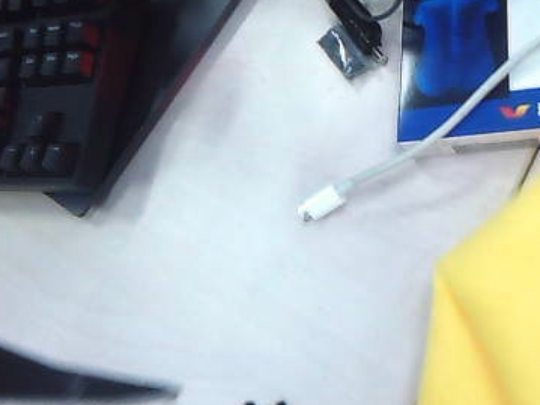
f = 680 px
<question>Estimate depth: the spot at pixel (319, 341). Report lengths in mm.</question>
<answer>337 mm</answer>
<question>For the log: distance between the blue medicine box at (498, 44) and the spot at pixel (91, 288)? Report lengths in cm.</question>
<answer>27 cm</answer>
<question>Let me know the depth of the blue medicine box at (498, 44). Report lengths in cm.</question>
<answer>31 cm</answer>
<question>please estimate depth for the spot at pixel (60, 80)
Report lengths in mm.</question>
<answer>422 mm</answer>
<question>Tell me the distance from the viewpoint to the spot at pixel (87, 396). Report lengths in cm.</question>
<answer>18 cm</answer>
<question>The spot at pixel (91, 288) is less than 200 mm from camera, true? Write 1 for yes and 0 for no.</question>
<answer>0</answer>
